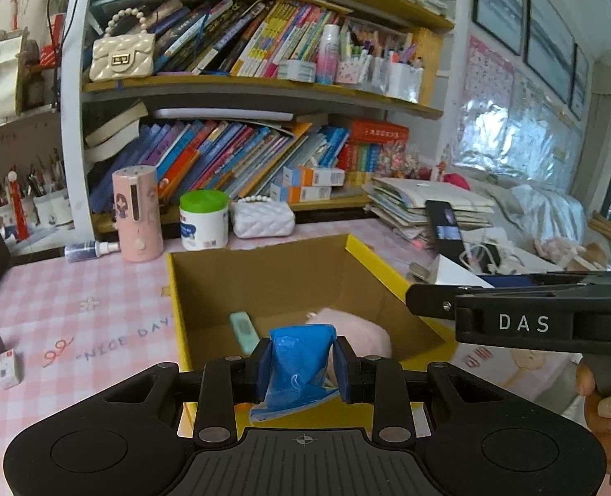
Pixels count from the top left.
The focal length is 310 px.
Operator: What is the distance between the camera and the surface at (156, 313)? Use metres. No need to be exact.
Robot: 0.40
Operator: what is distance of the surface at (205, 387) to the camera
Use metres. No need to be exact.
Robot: 0.08
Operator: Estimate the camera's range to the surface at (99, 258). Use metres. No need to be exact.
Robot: 0.50
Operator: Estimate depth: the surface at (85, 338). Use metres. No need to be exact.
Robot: 0.33
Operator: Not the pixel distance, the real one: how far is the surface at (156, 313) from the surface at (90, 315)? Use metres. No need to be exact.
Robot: 0.11
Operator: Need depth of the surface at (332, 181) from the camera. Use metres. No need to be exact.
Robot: 0.76
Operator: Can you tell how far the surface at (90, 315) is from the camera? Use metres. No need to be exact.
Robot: 0.36
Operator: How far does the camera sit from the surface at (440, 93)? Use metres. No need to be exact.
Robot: 0.78
